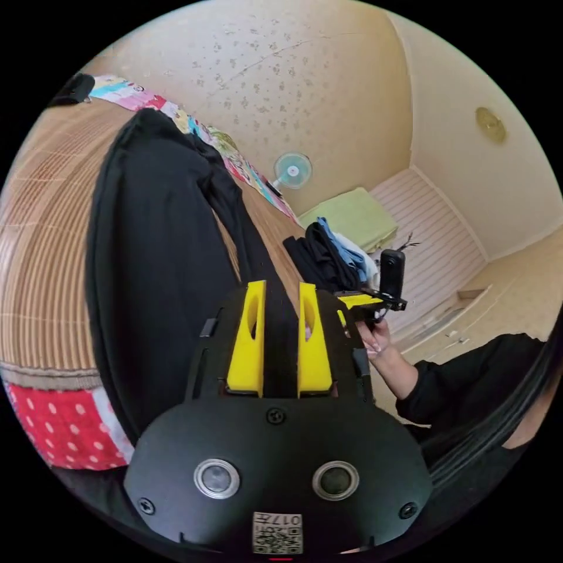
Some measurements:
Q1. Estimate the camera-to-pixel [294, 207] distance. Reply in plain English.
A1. Somewhere near 2.12 metres.

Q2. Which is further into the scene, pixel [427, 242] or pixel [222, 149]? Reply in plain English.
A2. The farther one is pixel [427, 242].

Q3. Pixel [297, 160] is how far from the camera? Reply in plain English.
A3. I'd estimate 1.25 metres.

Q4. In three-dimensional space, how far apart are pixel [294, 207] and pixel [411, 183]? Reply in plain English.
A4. 2.17 metres

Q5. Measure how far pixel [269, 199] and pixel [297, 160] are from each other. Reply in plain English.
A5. It comes to 0.62 metres.

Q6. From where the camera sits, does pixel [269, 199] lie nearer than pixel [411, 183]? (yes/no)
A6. yes

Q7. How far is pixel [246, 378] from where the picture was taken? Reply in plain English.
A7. 0.06 metres, roughly.

